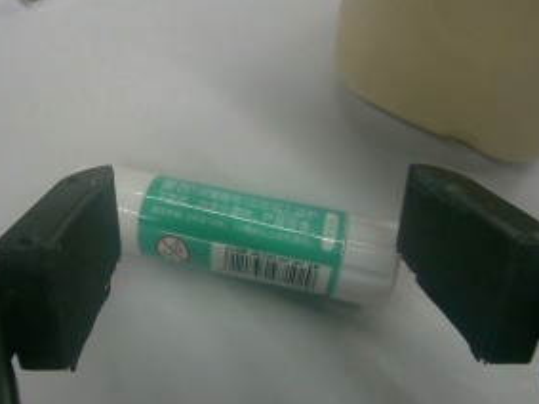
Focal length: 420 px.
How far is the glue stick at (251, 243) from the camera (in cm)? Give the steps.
Actual span ≈ 2.3 cm
Opposite edges: (244, 278), (261, 196)
Span in pixels = √((261 − 244)² + (278 − 196)²) = 84 px
Depth = focal length × actual span ÷ span in pixels = 420 × 2.3 ÷ 84 = 11.5 cm
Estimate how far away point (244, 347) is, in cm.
12.3
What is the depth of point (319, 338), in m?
0.123
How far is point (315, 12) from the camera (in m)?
0.171
